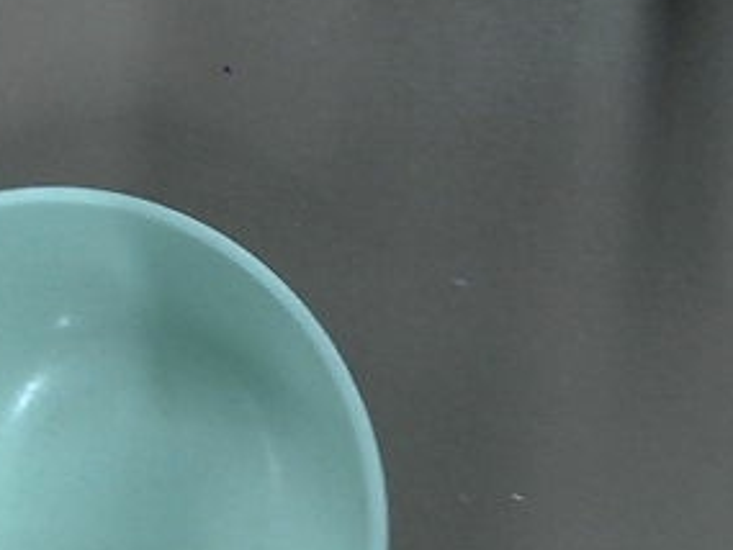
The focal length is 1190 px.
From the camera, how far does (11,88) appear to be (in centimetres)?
30.2

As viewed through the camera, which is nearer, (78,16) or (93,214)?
(93,214)

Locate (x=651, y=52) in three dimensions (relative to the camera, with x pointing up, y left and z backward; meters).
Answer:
(0.053, -0.068, -0.287)

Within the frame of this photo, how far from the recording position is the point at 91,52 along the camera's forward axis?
0.301 meters

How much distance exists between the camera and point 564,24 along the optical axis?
11.41 inches

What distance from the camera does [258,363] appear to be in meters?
0.277

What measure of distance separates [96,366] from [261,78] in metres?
0.082

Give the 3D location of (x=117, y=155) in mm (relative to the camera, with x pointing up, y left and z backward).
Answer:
(30, 62, -298)

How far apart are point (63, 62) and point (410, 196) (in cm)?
9.4

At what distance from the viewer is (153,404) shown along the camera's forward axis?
0.292 m

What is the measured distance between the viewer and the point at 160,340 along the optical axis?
0.288 m

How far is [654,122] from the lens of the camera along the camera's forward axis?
28.6 centimetres

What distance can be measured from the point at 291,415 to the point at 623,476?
0.080m

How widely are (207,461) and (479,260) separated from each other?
8.3cm

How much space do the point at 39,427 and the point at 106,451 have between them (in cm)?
1.8

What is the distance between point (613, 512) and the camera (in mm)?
280

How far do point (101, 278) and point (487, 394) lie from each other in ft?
0.311

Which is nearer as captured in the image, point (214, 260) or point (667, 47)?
point (214, 260)

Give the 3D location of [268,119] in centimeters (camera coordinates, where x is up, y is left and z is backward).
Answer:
(3.8, 2.4, -29.5)

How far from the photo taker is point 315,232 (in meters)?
0.292
